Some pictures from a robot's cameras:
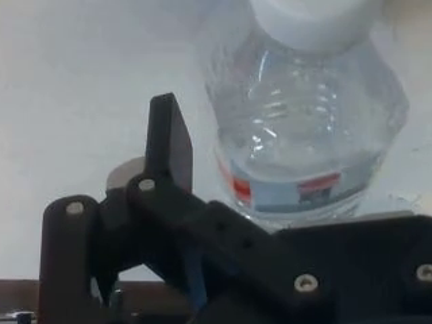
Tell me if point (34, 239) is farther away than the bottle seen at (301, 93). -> yes
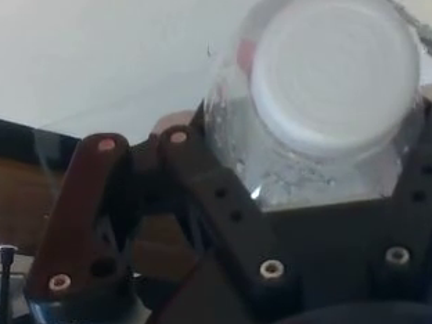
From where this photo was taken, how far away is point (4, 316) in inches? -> 52.0
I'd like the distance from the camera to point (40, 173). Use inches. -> 42.4
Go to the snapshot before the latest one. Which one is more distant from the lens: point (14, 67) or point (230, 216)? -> point (14, 67)
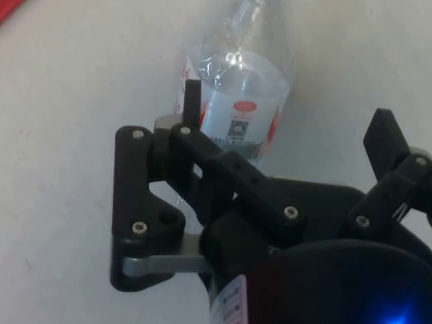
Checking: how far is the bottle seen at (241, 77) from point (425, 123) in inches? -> 6.9
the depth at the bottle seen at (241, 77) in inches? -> 11.2
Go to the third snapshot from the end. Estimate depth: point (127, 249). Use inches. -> 7.0
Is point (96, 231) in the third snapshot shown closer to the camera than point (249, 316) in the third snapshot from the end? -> no
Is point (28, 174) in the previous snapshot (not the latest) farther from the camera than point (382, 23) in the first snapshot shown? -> yes
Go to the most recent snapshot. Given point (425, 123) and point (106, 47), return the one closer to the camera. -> point (106, 47)
